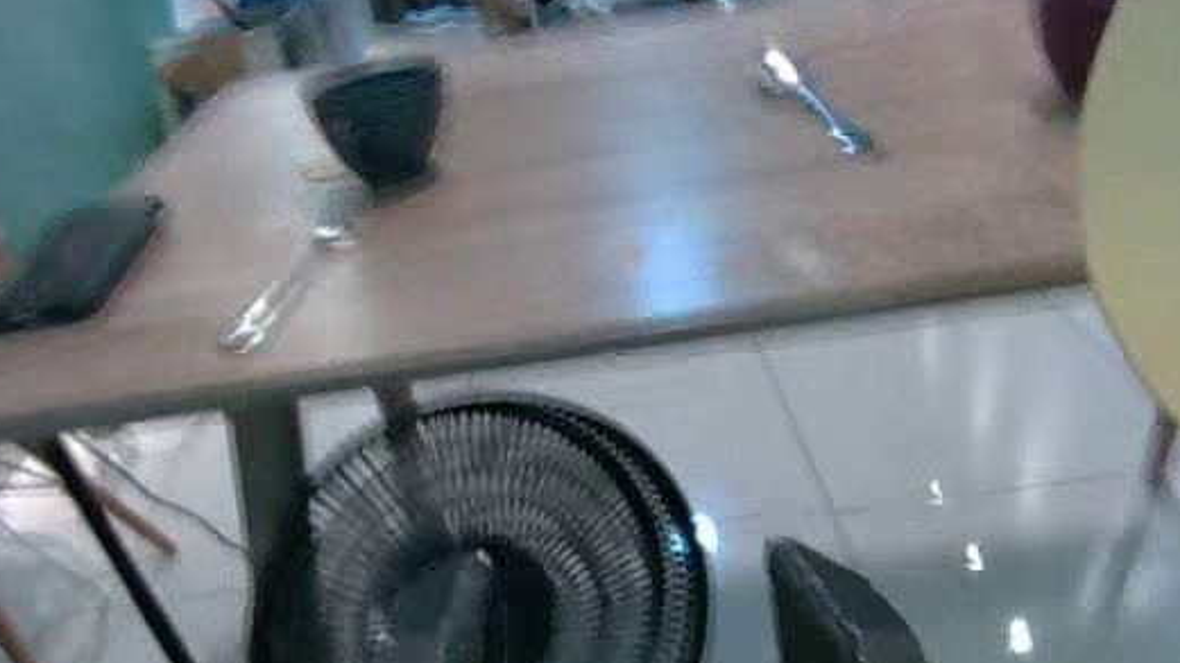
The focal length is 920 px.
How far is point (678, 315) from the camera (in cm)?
40.0
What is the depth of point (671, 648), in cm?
59.7
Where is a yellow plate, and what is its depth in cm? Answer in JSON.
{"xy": [1174, 123], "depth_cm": 20.9}
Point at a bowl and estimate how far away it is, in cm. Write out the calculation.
Position in the image: (374, 109)
Edge pixels: (374, 62), (374, 188)
Size in the image = 188 - 62 = 126 px
Real size ≈ 8.0 cm
Distance from the camera = focal length * real size / size in the image = 920 * 8.0 / 126 = 58.4 cm
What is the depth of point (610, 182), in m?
0.544
